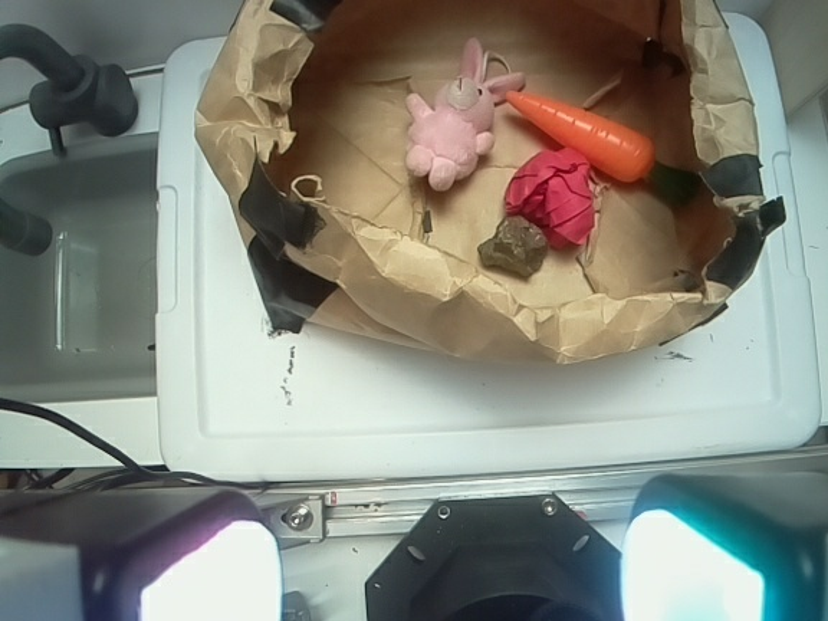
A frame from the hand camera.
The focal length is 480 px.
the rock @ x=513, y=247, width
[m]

It measures about 0.034 m.

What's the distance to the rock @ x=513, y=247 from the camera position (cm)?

It's about 27.8 cm away.

